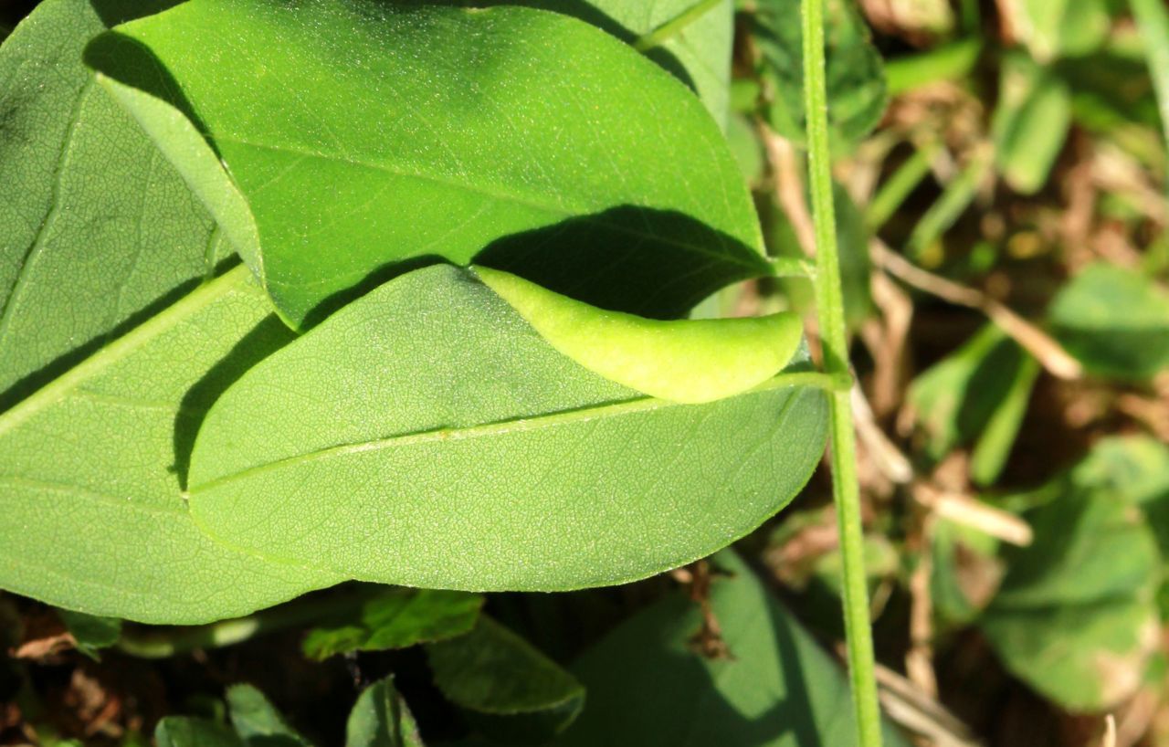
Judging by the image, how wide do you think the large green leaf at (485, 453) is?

1.6 cm

